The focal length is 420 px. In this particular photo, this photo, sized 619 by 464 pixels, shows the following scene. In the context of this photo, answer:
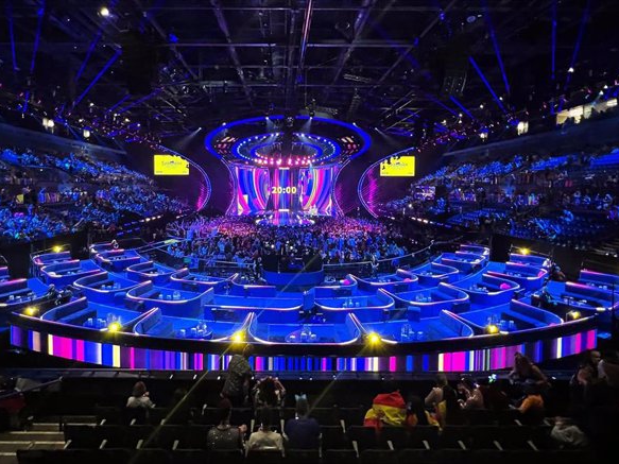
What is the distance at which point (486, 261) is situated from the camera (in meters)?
16.0

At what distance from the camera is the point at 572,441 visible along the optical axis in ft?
12.5

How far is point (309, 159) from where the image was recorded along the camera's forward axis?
33085mm

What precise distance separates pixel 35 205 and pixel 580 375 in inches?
895

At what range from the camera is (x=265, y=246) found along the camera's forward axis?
53.4 feet

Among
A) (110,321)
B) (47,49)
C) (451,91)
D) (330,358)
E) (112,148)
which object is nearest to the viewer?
(330,358)

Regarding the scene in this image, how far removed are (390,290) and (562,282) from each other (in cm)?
485

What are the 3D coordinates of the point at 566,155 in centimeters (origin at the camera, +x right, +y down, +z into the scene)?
(1433, -427, 2401)

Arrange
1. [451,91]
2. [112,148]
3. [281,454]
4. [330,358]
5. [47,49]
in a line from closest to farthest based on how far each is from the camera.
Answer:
[281,454] → [330,358] → [451,91] → [47,49] → [112,148]

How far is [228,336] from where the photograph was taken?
9.52 meters

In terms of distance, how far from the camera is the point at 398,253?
16.7 m

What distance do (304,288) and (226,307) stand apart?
10.7ft

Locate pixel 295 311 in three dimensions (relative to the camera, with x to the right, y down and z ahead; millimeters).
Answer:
(-357, 2001, 10541)

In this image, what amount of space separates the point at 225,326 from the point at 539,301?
7924mm

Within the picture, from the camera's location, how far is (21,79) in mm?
15087

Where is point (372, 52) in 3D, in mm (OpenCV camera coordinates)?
(2455, -7084, 16666)

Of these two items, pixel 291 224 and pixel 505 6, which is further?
pixel 291 224

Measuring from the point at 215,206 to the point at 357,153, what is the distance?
11.5m

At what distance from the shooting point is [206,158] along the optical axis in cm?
3084

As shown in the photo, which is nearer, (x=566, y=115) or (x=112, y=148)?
(x=566, y=115)

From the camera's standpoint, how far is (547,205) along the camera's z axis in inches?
751

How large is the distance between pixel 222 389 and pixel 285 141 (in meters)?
22.2

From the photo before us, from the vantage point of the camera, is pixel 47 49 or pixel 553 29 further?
pixel 47 49
